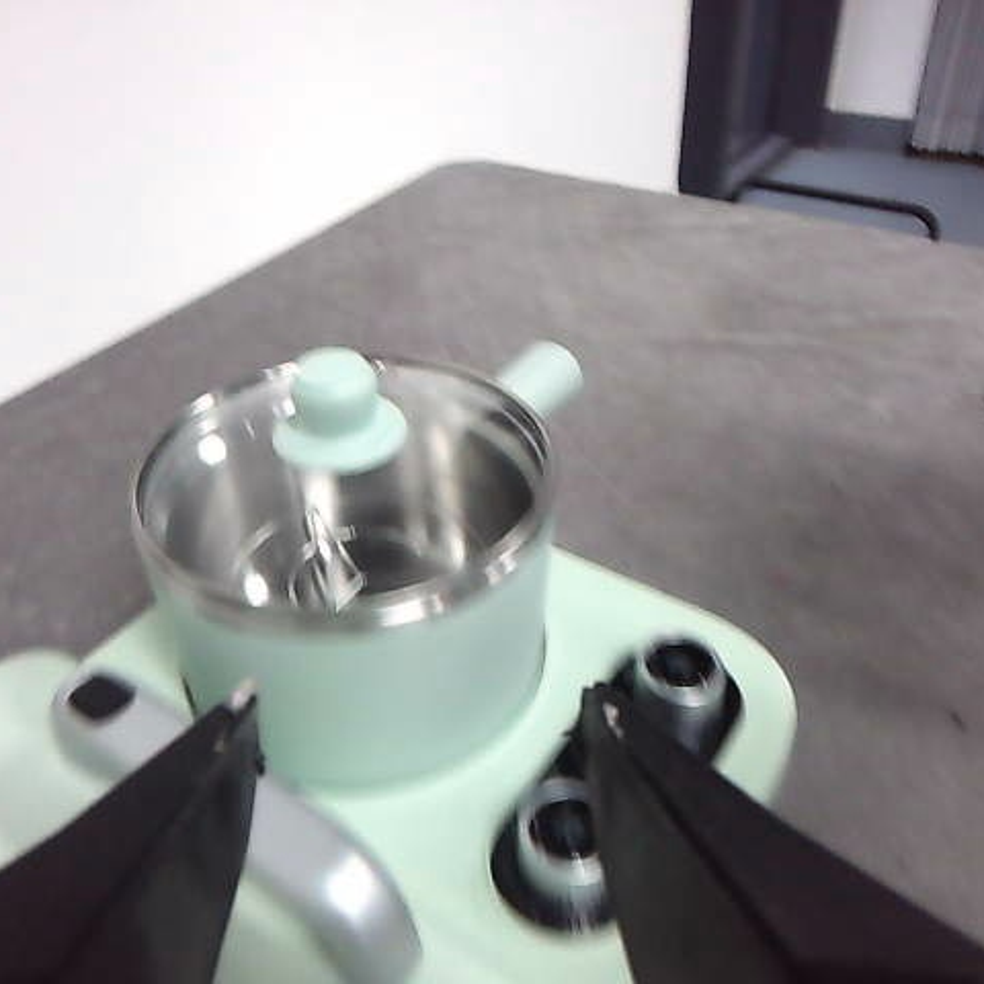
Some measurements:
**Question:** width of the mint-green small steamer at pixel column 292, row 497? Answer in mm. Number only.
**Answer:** 142

